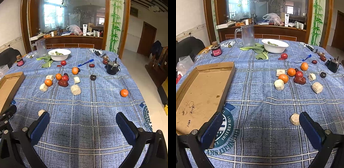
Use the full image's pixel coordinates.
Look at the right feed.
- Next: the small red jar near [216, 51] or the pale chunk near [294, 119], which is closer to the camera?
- the pale chunk
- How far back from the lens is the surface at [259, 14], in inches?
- 37.7 inches
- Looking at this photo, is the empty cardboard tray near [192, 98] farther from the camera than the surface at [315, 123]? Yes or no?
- yes
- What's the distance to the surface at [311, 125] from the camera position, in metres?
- 0.073 metres
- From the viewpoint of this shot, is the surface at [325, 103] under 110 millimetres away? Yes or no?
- no
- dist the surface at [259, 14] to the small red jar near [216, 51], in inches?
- 36.9 inches
